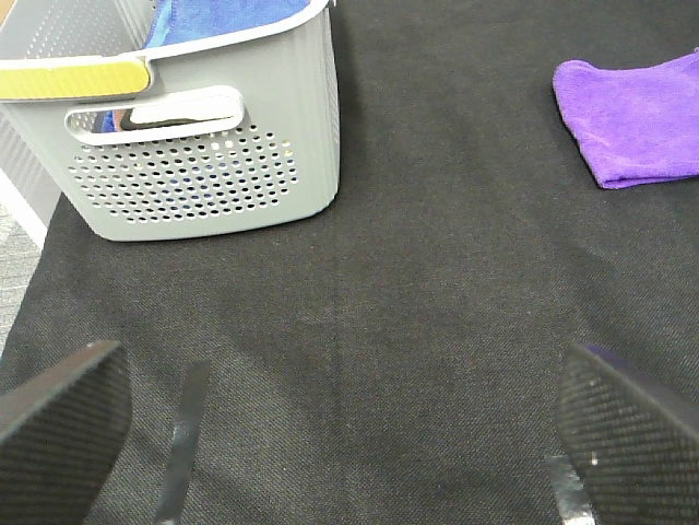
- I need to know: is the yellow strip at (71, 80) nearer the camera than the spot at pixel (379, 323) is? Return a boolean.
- True
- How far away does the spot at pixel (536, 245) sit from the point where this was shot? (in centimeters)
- Estimated at 42.5 centimeters.
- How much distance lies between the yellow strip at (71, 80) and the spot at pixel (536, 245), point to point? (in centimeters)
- It's about 34.4 centimeters.
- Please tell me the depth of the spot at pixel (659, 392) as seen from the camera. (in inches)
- It's 3.9 inches away.
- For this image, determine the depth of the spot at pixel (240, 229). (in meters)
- Its depth is about 0.460 meters.
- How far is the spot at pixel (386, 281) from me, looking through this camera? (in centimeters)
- The spot at pixel (386, 281) sits about 41.9 centimeters away.
